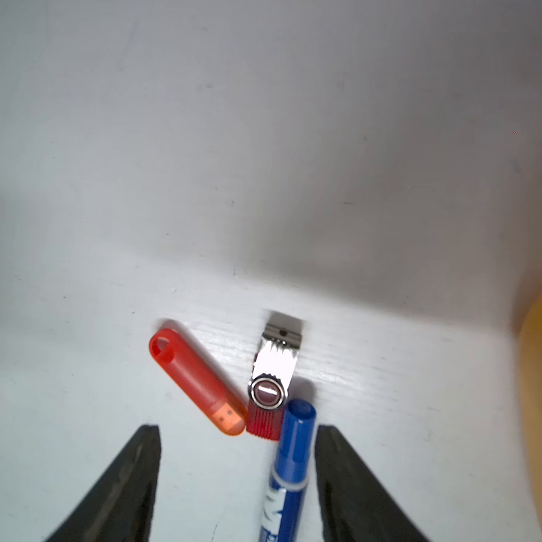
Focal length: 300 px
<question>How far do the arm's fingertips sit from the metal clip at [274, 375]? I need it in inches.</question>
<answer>2 inches, roughly.</answer>
